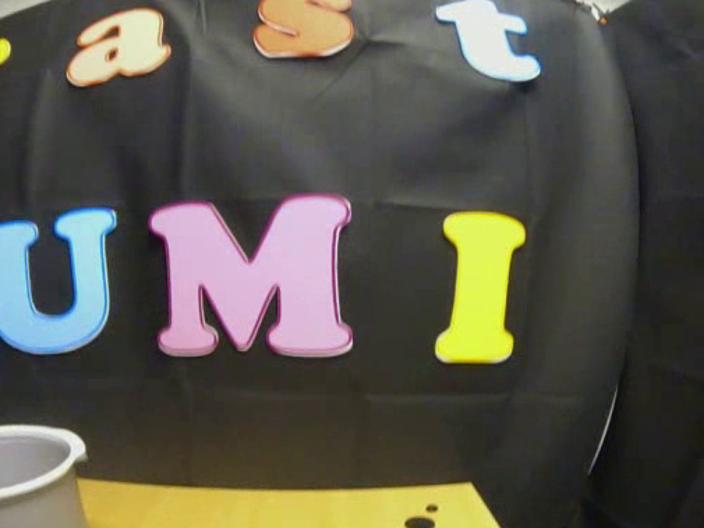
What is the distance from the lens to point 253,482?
74.2 centimetres

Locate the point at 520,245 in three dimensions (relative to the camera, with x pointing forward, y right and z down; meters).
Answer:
(0.835, 0.328, -0.054)

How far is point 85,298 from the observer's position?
71.7cm

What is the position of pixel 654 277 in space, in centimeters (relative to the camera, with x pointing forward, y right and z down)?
(81.2, 65.6, -1.5)

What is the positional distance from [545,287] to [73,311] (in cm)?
91.1

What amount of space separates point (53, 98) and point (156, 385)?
0.725 meters

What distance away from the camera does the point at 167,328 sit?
29.07 inches

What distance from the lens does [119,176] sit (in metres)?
0.743

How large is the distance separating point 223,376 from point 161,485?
296 millimetres

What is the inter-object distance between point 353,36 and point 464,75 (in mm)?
237

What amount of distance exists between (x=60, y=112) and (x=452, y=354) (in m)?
0.954

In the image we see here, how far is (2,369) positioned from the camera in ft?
2.233

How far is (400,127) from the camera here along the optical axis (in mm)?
818

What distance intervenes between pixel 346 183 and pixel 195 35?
485 millimetres

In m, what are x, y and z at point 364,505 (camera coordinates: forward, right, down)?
(0.703, 0.037, 0.491)

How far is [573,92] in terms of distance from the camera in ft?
2.875

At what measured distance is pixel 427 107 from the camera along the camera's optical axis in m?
0.829

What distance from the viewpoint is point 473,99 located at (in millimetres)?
843
